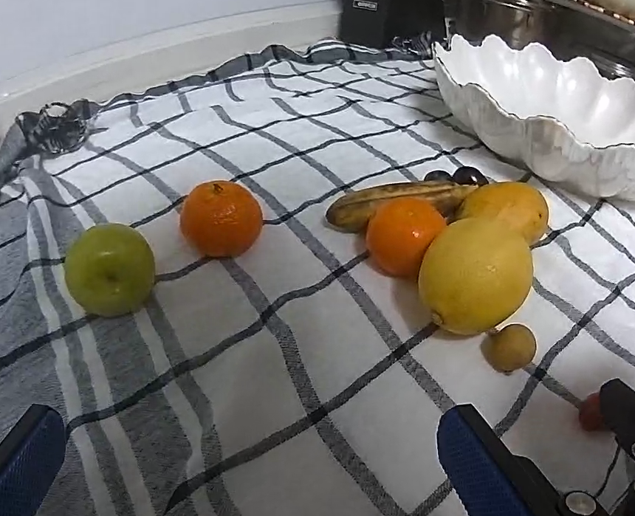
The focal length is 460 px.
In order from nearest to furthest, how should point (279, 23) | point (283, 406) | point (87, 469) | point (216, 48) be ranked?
point (87, 469), point (283, 406), point (216, 48), point (279, 23)

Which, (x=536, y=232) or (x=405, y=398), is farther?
(x=536, y=232)

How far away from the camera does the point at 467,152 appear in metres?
0.37

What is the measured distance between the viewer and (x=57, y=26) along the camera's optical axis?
40.4 centimetres

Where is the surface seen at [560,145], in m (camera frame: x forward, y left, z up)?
(0.281, -0.173, 0.079)

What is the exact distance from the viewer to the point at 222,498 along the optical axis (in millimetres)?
156

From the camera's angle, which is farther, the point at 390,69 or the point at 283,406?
the point at 390,69

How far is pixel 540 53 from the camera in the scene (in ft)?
1.52

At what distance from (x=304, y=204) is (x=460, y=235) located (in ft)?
0.42

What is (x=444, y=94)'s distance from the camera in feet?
1.20

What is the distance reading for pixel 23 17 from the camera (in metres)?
0.37

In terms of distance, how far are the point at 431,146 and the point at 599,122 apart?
0.24 m

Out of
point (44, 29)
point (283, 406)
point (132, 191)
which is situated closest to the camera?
point (283, 406)

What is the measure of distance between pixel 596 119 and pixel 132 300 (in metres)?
0.51

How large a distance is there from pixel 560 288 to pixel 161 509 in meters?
0.25

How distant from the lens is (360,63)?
550 millimetres

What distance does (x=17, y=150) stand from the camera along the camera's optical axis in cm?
32.8

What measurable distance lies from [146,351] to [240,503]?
9.1 cm

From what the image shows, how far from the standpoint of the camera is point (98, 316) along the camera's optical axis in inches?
8.78

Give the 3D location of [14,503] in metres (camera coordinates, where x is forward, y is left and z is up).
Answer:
(0.066, 0.059, -0.049)

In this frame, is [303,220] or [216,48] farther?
[216,48]

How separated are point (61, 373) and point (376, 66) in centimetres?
51.0

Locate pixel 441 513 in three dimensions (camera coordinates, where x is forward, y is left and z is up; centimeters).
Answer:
(15.5, -5.2, -9.9)
